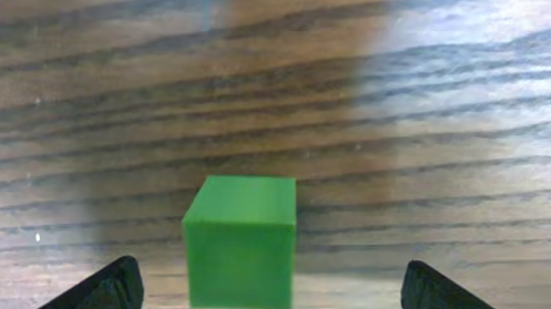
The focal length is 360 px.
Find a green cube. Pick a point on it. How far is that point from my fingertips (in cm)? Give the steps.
Where the fingertips would meet: pixel (270, 279), depth ≈ 9.9 cm
Green cube: pixel (240, 240), depth ≈ 8.4 cm
Forward = object depth - fingertip depth = 8.4 - 9.9 = -1.5 cm
Right of the fingertips ≈ -0.7 cm
Down from the fingertips ≈ -1.4 cm
Distance = sqrt(forward^2 + right^2 + down^2) = sqrt((-1.5)^2 + (-0.7)^2 + (-1.4)^2) = 2.2 cm
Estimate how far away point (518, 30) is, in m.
0.089
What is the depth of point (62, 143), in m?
0.105
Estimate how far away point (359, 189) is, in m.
0.106
